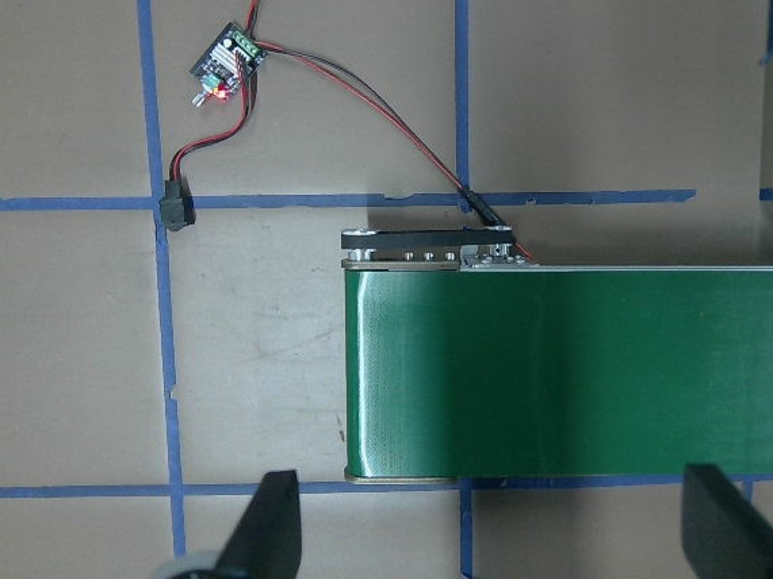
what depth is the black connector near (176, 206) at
19 inches

